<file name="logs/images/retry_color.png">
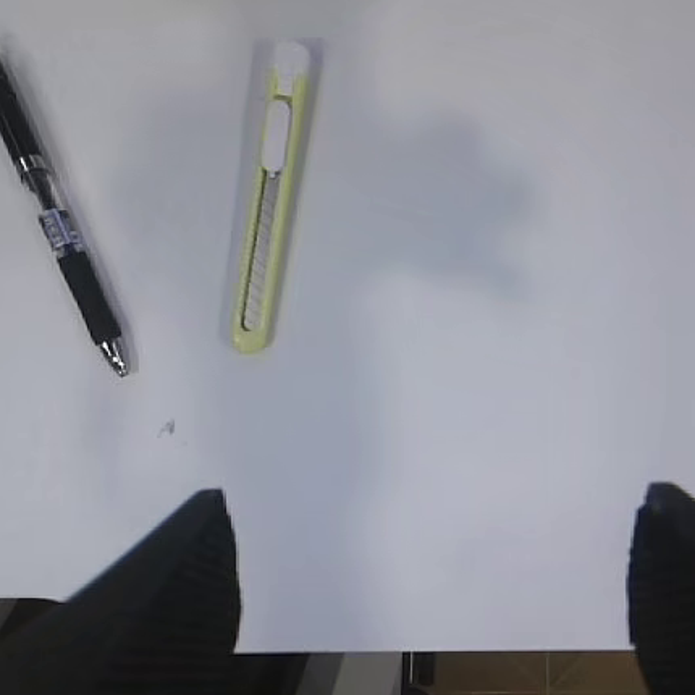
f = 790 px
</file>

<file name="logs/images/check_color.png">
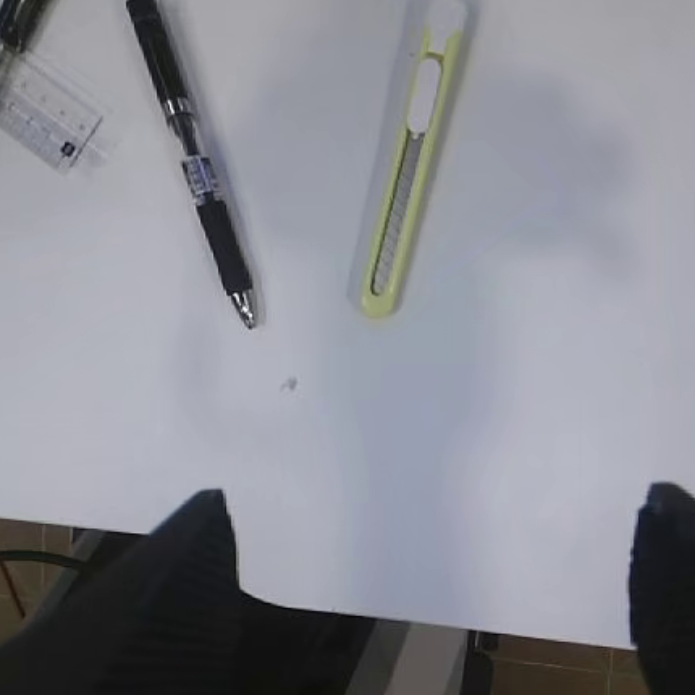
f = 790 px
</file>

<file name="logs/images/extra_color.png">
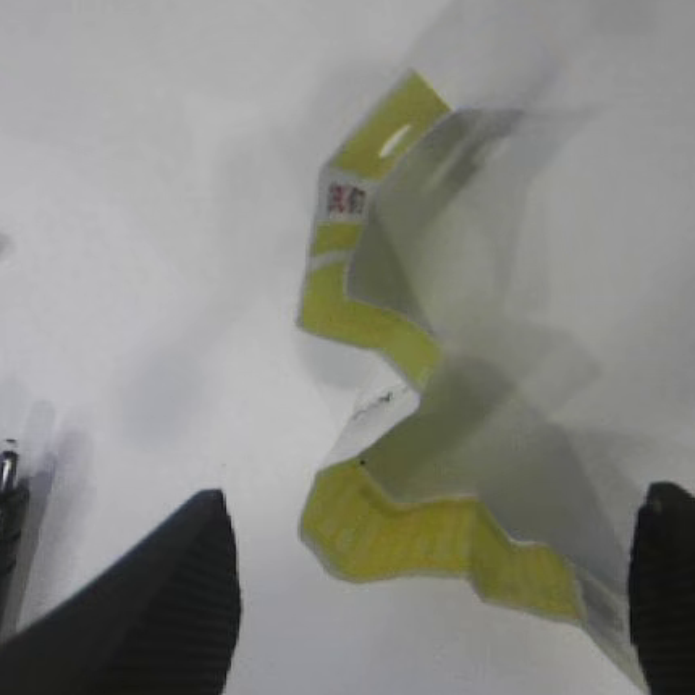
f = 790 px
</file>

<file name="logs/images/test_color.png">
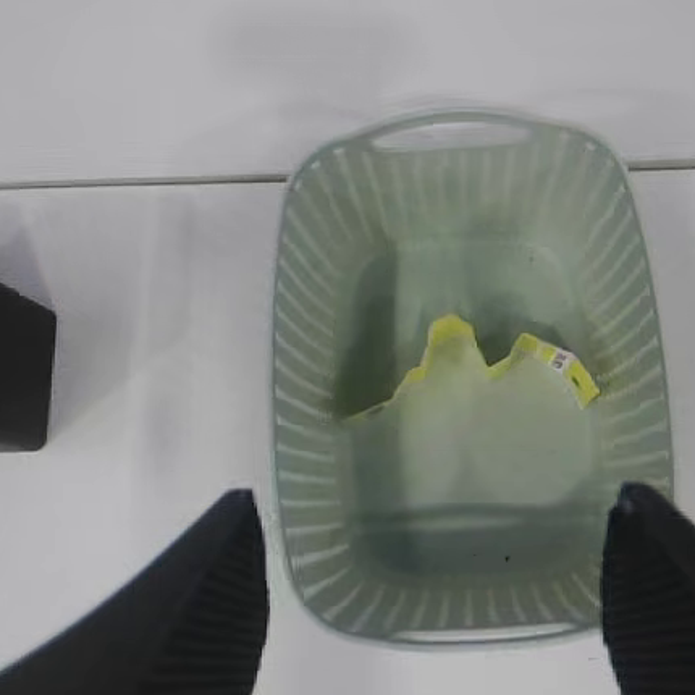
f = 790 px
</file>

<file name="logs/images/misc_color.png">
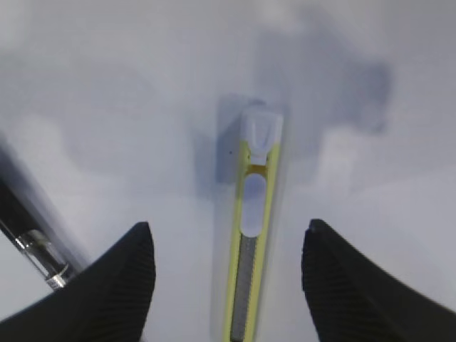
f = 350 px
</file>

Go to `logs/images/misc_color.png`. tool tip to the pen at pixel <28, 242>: 0.091 meters
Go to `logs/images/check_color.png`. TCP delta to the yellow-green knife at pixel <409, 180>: 0.004 meters to the left; 0.002 meters up; 0.214 meters forward
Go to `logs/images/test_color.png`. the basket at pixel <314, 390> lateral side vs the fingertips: left
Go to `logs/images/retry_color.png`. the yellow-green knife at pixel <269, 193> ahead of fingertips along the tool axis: 0.223 meters
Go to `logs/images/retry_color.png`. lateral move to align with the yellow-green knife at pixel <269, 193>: 0.061 meters to the left
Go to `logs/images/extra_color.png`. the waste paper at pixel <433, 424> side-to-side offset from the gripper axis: 0.002 meters to the right
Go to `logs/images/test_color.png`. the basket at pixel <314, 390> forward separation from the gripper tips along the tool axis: 0.218 meters
